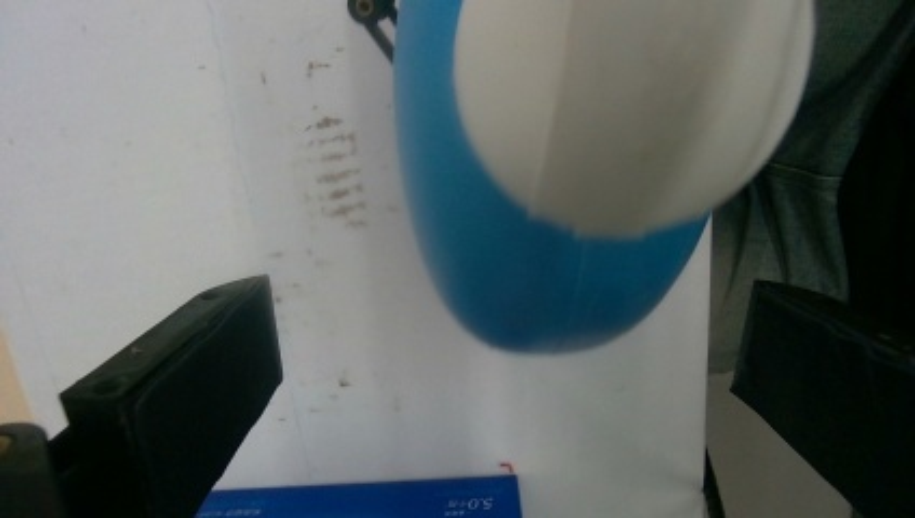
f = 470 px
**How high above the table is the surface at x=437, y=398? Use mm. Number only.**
0

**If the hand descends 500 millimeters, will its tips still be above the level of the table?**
No.

